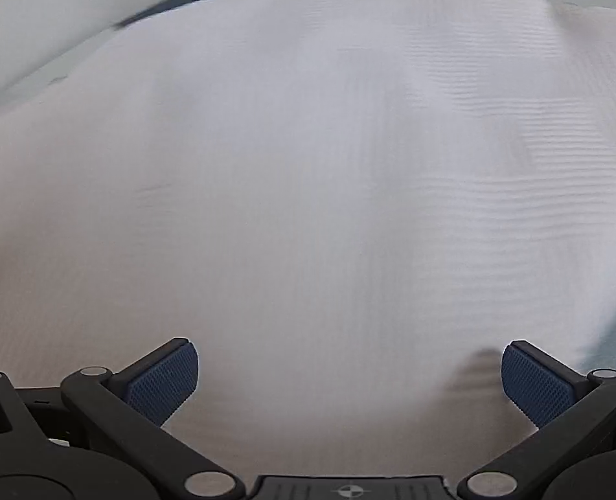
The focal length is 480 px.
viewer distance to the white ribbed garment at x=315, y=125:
24.8 cm.
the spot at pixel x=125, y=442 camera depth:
7.3 cm.
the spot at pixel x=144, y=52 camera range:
33.6 cm.
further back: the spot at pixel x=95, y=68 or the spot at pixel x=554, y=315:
The spot at pixel x=95, y=68.
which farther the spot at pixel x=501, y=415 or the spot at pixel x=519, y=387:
The spot at pixel x=501, y=415.
